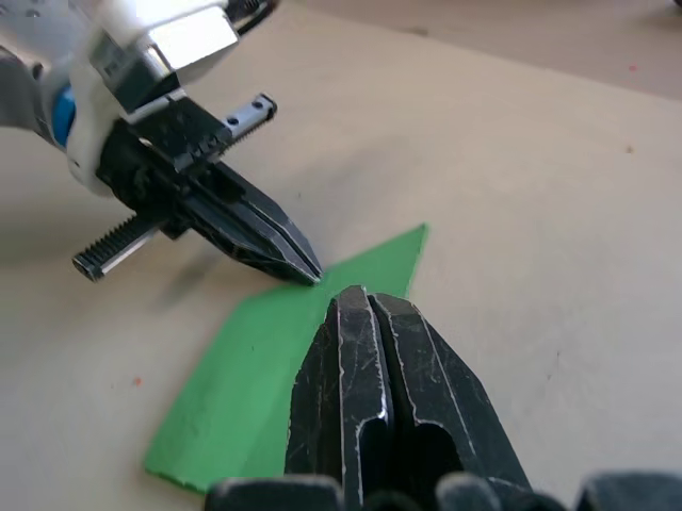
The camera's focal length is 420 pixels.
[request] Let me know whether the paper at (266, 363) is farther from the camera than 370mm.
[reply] no
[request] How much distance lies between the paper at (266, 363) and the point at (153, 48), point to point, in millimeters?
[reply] 120mm
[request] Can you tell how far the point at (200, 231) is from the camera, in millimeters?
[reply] 201mm
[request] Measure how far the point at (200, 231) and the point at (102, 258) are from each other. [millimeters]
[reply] 43mm
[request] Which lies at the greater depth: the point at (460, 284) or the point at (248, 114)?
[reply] the point at (248, 114)
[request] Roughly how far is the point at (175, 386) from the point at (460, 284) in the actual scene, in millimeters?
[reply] 123mm
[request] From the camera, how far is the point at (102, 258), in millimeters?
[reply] 179mm
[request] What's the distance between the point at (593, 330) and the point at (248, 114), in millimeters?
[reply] 174mm
